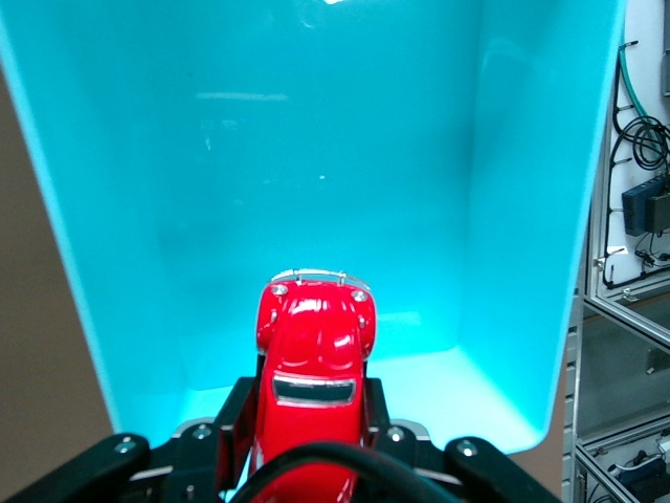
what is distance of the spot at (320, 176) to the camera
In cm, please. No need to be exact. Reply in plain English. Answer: The distance from the camera to the spot at (320, 176) is 24 centimeters.
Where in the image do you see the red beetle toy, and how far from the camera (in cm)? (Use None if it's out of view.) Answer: (314, 367), 13 centimeters
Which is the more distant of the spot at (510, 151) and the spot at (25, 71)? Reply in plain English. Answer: Checking the spot at (510, 151) against the spot at (25, 71), the farther from the camera turns out to be the spot at (510, 151).
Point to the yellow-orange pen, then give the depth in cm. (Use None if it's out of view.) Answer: None
